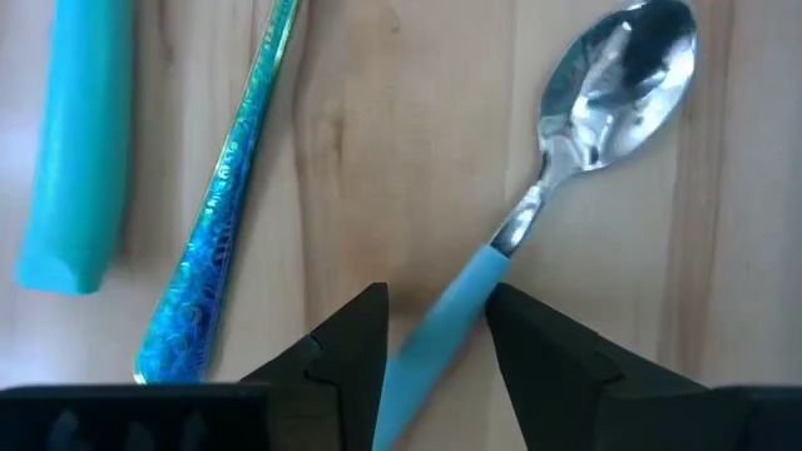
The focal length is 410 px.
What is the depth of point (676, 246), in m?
0.102
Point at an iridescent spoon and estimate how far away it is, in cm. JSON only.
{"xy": [173, 356], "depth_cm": 10.5}
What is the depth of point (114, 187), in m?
0.101
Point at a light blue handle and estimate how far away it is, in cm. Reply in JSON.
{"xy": [416, 368], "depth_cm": 10.3}
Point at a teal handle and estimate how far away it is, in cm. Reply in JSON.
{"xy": [84, 143], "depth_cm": 9.6}
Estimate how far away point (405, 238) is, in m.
0.104
